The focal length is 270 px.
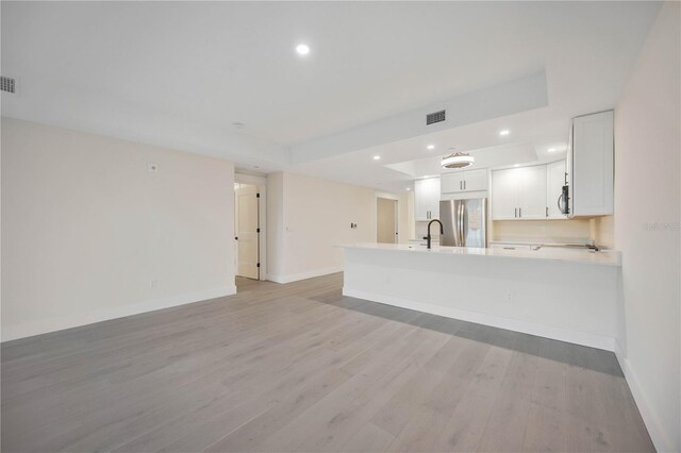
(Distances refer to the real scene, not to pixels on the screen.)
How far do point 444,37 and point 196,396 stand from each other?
10.9ft

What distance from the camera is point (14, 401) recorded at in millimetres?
1949

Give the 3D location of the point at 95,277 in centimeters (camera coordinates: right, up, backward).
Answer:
(-321, -66, -359)

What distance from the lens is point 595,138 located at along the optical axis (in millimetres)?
2834

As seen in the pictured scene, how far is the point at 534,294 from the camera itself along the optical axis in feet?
10.1

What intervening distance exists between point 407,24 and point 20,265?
15.1 ft

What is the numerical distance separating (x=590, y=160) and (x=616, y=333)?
67.3 inches

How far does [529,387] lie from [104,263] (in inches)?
193

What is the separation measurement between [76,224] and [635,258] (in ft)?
18.6

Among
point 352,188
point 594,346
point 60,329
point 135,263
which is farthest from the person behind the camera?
point 352,188

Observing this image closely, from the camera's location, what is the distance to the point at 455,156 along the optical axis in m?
4.08

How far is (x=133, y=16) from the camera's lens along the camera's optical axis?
197 centimetres

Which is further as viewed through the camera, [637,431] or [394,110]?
[394,110]

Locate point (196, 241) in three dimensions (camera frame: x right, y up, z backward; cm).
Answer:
(-243, -26, -463)

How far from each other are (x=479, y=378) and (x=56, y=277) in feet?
15.4

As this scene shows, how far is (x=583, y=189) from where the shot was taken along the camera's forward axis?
2.82m

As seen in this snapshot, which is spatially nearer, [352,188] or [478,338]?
[478,338]

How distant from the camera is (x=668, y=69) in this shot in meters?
1.43

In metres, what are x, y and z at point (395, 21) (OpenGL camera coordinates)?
(0.40, 1.50, -2.00)

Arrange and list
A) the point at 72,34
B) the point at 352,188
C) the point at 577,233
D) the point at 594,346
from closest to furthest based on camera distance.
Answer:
the point at 72,34 → the point at 594,346 → the point at 577,233 → the point at 352,188

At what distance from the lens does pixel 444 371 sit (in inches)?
90.6

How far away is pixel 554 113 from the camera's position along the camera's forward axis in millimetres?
2855

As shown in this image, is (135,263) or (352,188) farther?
(352,188)
